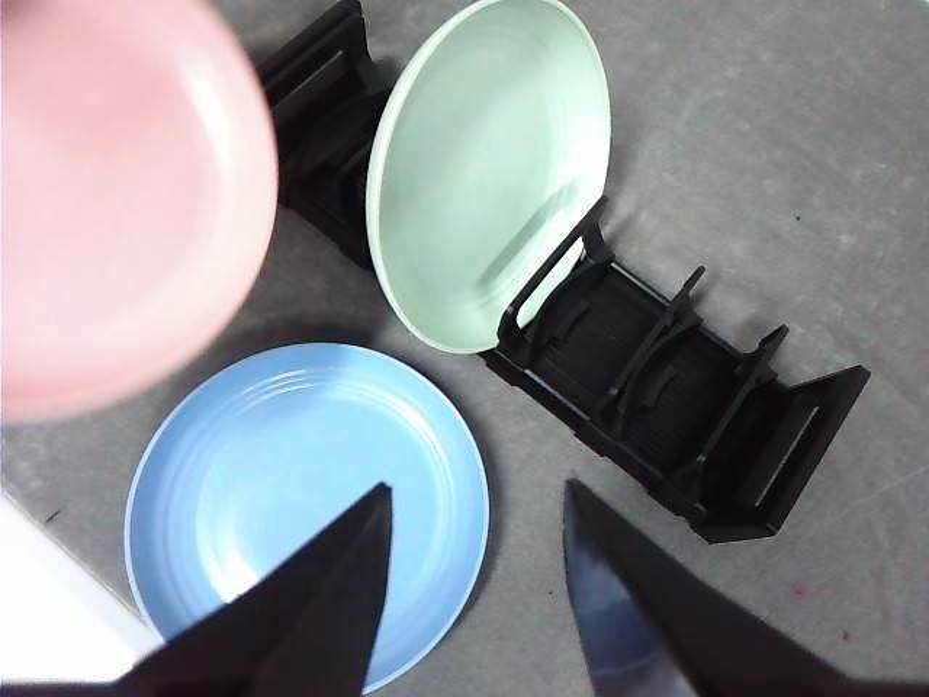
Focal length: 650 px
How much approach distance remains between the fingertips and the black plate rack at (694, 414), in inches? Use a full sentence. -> Counting only the direction the gripper points, the black plate rack at (694, 414) is ahead of the jaw tips by 11.2in.
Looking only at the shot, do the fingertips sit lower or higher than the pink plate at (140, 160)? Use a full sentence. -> In the shot, the fingertips appear lower than the pink plate at (140, 160).
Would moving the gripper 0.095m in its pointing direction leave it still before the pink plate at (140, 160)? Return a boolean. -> True
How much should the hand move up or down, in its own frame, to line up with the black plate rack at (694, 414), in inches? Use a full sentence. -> For the arm to point straight at the black plate rack at (694, 414), its up/down shift in the gripper's frame is 5.0in down.
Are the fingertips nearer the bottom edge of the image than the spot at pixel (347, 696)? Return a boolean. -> False.
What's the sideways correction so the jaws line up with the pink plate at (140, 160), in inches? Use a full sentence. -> The left-right offset of the pink plate at (140, 160) with respect to the end effector is 5.8in to the left.
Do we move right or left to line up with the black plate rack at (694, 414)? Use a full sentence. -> To bring the tool in line with the black plate rack at (694, 414), nudge it right.
